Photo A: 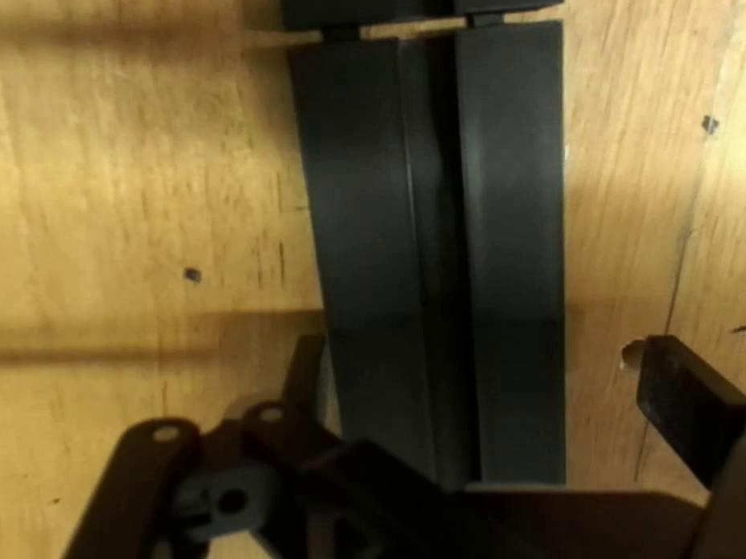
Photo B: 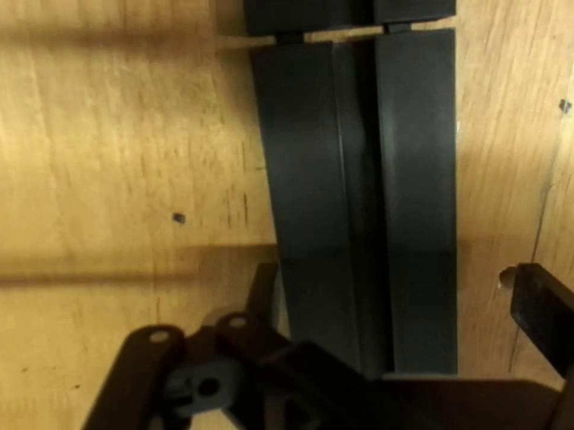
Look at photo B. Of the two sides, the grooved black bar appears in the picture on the right.
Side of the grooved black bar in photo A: right.
